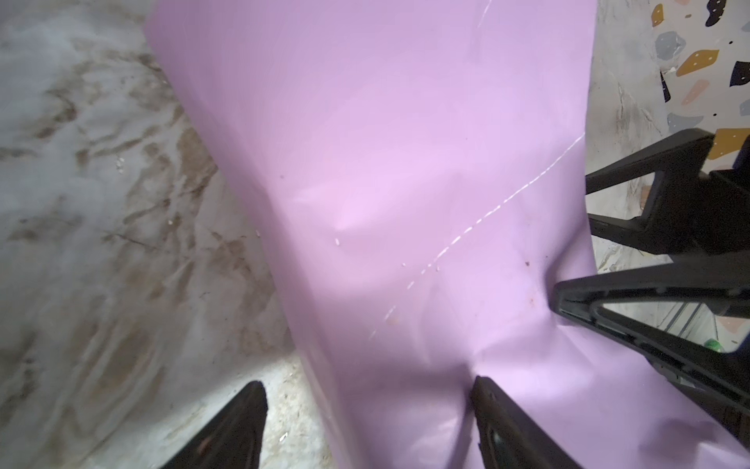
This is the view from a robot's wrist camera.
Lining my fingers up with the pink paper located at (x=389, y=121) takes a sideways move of 0.6 cm to the right.
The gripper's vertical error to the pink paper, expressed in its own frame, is 8.4 cm up.
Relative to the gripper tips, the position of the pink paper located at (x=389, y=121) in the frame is higher.
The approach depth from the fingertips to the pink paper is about 1.8 cm.
